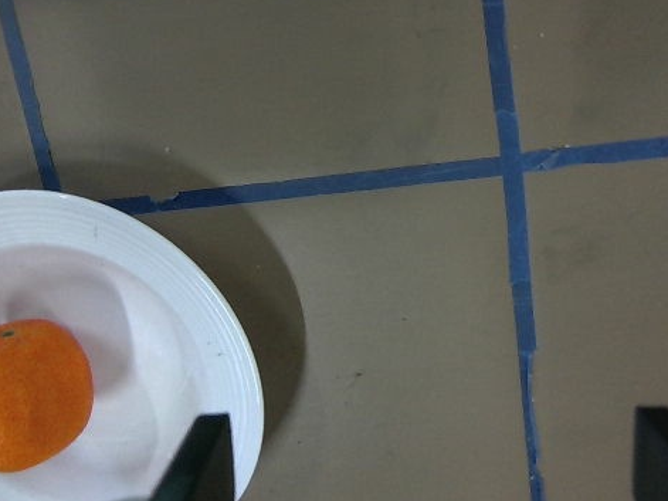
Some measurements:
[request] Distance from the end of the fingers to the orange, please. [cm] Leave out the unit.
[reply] 25.3
